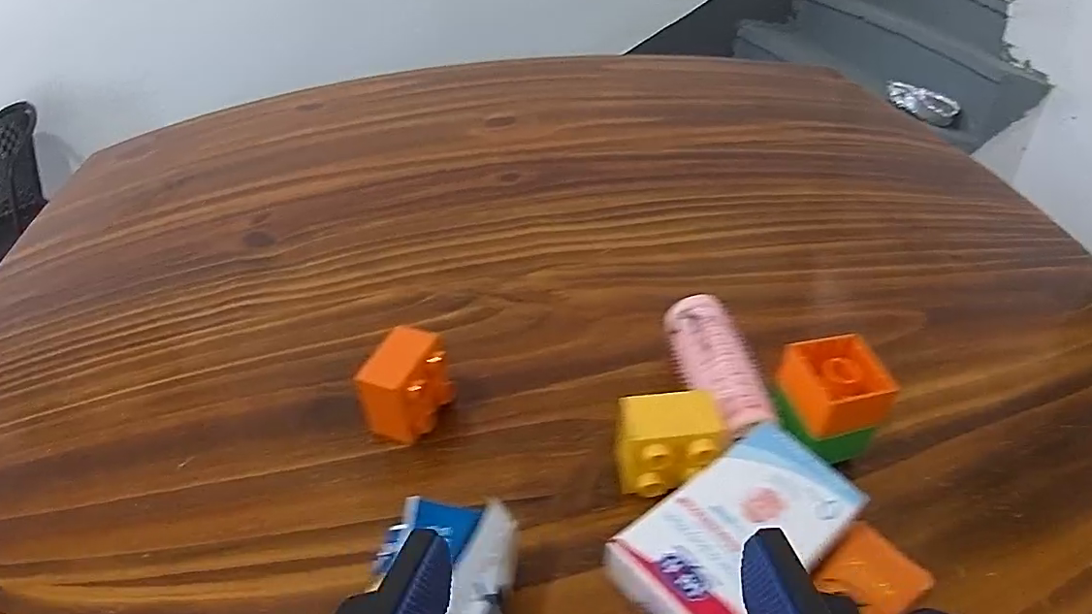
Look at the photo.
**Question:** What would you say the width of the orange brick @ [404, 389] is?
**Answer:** 4.4 cm

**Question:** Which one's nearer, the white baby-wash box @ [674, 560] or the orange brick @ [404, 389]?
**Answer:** the white baby-wash box

